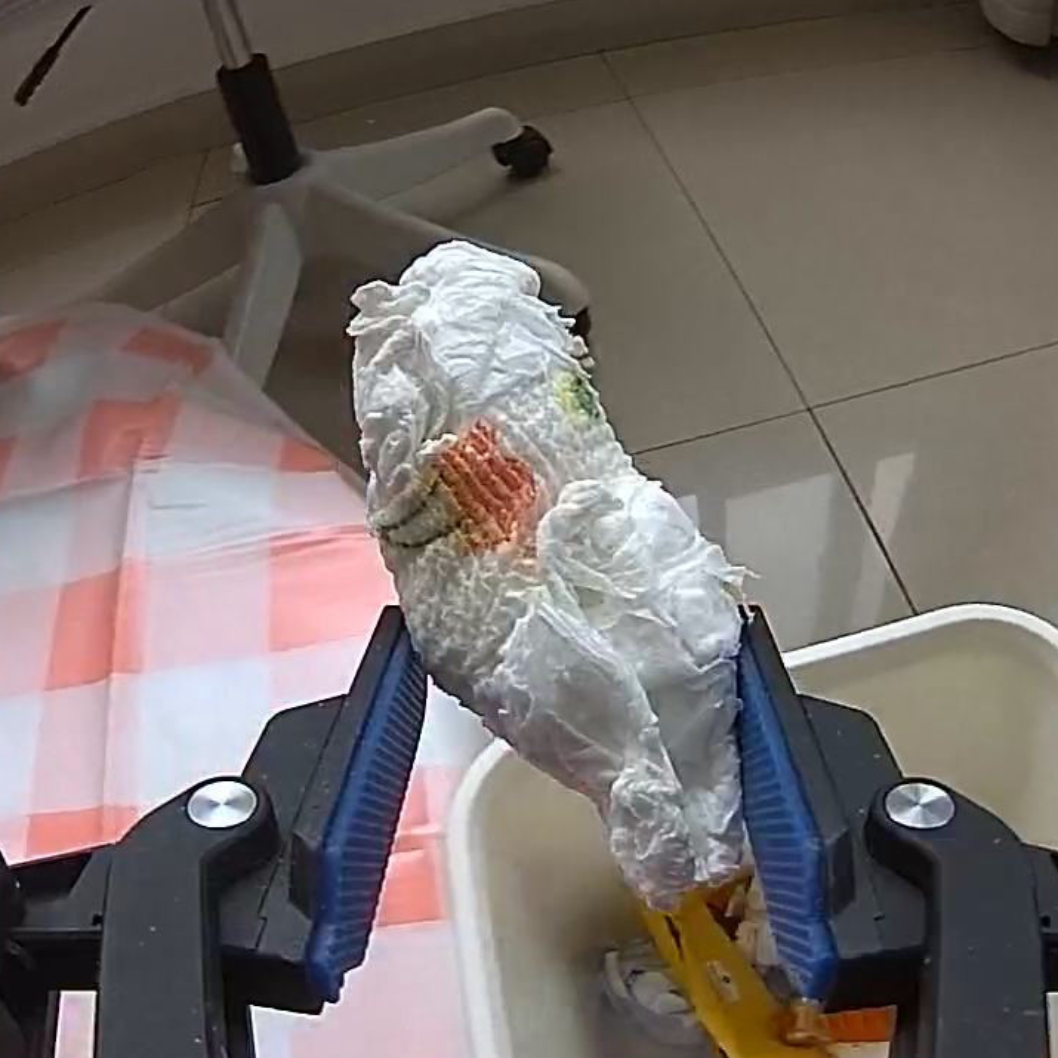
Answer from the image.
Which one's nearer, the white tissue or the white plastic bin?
the white tissue
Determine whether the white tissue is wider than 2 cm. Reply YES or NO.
YES
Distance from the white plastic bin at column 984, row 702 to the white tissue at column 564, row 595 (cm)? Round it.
27 cm
